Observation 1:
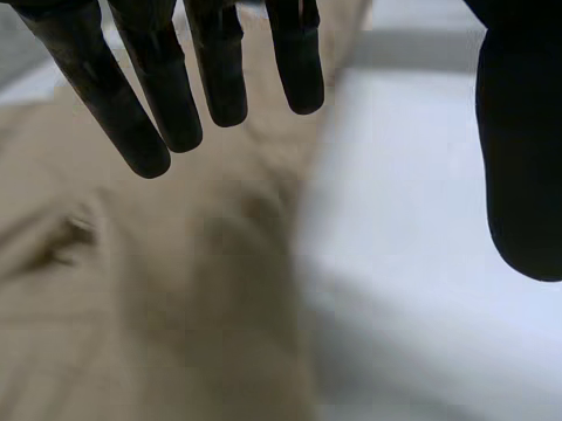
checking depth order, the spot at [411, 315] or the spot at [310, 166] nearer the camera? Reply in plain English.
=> For the spot at [411, 315] versus the spot at [310, 166], closer to the camera is the spot at [411, 315].
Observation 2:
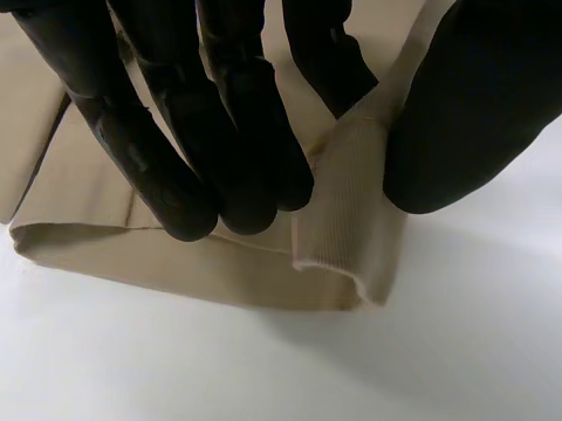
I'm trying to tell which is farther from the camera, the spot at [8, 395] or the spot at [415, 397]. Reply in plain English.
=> Seen from the camera, of the spot at [8, 395] and the spot at [415, 397] the further one is the spot at [8, 395].
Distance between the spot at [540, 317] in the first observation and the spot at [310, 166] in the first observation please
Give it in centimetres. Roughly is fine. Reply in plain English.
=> The spot at [310, 166] in the first observation lies at a distance from the spot at [540, 317] in the first observation of about 18 cm.
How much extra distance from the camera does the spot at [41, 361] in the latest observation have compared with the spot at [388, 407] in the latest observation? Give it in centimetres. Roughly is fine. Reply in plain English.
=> The difference in camera distance, the spot at [41, 361] in the latest observation minus the spot at [388, 407] in the latest observation, is 6 cm.
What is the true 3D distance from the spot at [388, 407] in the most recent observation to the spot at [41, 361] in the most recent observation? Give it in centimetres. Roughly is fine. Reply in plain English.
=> The distance separating the spot at [388, 407] in the most recent observation and the spot at [41, 361] in the most recent observation is roughly 19 cm.
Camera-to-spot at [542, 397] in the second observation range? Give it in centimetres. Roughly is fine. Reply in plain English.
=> The spot at [542, 397] in the second observation lies at roughly 19 cm from the camera.
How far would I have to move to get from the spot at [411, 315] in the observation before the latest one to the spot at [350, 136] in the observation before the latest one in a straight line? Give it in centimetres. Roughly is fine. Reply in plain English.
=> Going straight from the spot at [411, 315] in the observation before the latest one to the spot at [350, 136] in the observation before the latest one covers 16 cm.
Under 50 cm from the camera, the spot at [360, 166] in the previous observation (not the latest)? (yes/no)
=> Yes
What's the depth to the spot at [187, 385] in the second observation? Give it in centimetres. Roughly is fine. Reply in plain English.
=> Along the camera's viewing axis, the spot at [187, 385] in the second observation is 23 cm out.
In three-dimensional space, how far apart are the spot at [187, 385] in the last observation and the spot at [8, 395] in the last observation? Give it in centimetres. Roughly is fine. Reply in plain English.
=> The distance separating the spot at [187, 385] in the last observation and the spot at [8, 395] in the last observation is roughly 11 cm.
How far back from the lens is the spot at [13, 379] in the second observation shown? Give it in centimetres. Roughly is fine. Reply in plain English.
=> The distance between the camera and the spot at [13, 379] in the second observation shown comes out to 26 cm.
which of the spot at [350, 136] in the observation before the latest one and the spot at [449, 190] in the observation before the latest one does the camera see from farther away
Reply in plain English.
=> Measured from the camera, the farther of the spot at [350, 136] in the observation before the latest one and the spot at [449, 190] in the observation before the latest one is the spot at [350, 136] in the observation before the latest one.
